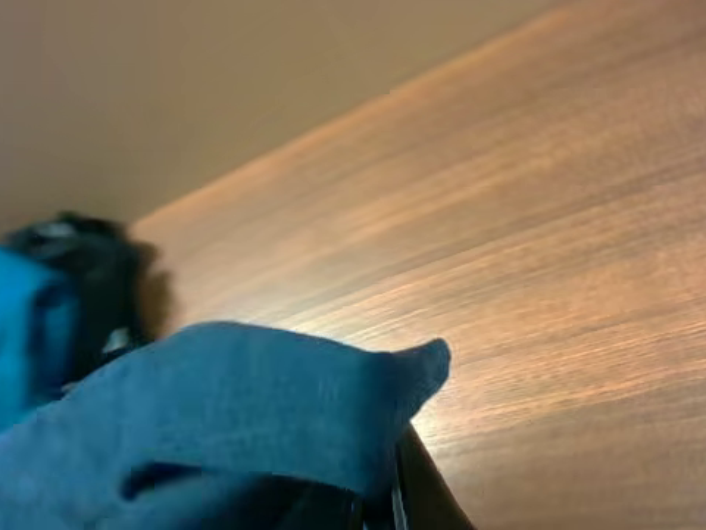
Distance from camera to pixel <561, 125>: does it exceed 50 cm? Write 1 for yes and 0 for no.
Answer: 0
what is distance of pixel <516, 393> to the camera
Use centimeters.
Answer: Around 36.1 cm.
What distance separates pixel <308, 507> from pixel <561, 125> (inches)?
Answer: Around 17.4 in.
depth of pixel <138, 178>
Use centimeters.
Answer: Around 63.3 cm.
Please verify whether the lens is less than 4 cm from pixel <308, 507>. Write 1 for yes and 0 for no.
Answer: 0
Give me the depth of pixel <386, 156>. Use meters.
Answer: Around 0.516 m.
